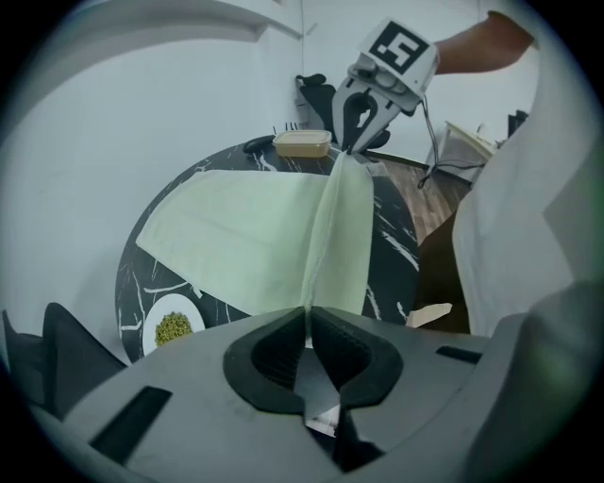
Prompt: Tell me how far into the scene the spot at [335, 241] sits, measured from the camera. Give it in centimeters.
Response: 20.4 cm.

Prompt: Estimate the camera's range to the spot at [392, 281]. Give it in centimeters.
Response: 17.6 cm.

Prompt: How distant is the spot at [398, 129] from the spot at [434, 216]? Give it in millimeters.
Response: 1081 mm.

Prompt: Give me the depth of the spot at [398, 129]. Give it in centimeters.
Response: 121.2 cm.

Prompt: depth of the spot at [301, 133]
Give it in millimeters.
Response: 383 mm.

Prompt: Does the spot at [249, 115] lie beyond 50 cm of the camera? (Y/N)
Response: Y.

